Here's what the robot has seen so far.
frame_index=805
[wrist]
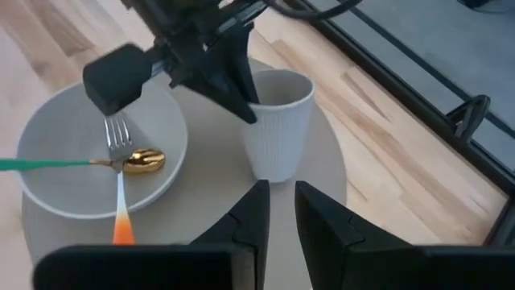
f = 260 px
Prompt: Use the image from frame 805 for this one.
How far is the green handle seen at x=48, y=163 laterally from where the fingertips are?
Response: left: 21.1 cm

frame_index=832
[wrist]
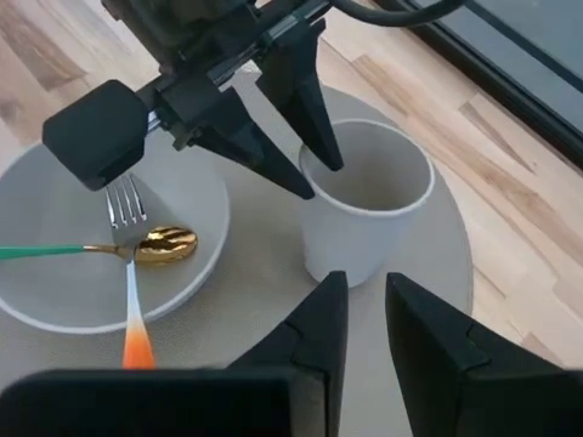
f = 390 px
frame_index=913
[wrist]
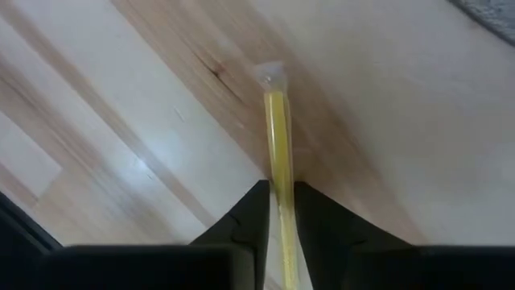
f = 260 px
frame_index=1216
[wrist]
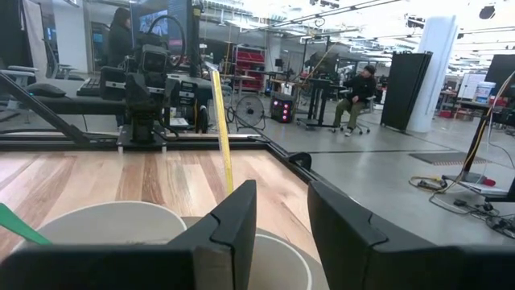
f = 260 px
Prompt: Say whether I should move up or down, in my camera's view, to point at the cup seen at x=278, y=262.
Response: down

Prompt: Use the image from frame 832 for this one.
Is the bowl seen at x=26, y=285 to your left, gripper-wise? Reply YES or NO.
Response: YES

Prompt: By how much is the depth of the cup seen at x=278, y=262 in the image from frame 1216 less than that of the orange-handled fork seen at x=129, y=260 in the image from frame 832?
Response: 5.2 cm

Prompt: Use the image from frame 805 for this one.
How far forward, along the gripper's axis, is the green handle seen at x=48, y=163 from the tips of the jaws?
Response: about 12.8 cm

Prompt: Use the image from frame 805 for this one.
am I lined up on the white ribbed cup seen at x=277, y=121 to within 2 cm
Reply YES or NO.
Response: YES

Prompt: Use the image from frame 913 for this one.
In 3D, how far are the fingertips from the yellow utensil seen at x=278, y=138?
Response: about 3.2 cm

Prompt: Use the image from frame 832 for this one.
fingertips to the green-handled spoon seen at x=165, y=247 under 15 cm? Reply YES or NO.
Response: NO

